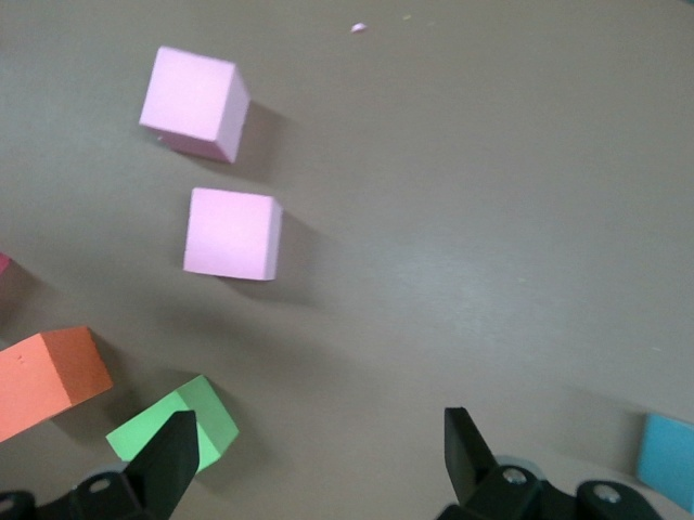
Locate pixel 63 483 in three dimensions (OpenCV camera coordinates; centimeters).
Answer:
(-24.2, 18.8, 35.3)

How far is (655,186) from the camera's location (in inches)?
15.03

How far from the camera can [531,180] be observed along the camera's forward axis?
0.378 meters

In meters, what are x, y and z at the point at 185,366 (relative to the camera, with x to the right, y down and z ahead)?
(-0.141, 0.091, 0.361)

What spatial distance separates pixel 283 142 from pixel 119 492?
1.046 ft

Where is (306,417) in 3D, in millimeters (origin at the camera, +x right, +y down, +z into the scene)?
(-37, 134, 361)

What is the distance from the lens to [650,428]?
364mm

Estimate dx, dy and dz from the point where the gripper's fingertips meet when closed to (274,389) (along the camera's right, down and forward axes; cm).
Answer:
(-5.3, 5.0, 19.8)

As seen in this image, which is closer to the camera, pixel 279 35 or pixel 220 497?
pixel 220 497

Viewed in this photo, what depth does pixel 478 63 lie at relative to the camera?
38.3 cm

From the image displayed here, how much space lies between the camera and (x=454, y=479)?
0.441 feet

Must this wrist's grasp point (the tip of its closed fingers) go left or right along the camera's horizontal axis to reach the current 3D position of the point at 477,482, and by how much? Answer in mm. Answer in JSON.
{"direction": "right", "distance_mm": 45}

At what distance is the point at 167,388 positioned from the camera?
35.9 cm

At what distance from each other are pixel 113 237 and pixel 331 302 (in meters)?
0.199

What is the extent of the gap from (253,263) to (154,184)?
0.136 m

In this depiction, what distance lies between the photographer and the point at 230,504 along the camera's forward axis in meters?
0.355

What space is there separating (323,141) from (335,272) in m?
0.118

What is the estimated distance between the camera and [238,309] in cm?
36.5

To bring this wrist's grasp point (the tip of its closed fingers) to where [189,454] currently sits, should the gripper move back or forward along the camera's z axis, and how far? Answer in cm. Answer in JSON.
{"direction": "back", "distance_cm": 2.3}

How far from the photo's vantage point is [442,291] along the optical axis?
370 millimetres

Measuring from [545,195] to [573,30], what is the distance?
159mm

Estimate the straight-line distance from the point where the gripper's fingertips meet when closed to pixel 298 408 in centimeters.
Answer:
21.1

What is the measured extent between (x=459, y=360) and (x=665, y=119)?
0.295 meters
